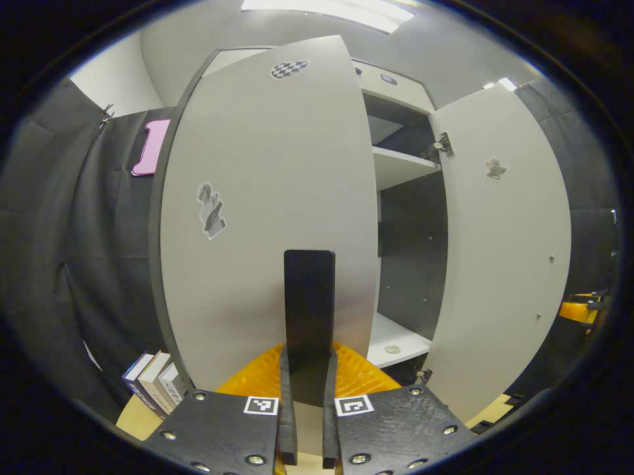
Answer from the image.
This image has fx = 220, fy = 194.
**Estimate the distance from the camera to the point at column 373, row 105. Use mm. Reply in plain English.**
Approximately 394mm.

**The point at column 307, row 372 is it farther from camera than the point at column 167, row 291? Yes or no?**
no

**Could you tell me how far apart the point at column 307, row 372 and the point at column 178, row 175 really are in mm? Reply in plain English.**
I'd say 278mm.

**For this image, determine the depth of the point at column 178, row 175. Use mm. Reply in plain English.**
Its depth is about 218mm.

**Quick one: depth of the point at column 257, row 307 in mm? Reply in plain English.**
Its depth is about 237mm.

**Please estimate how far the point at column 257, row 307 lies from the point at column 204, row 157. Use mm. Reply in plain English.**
Just about 228mm.

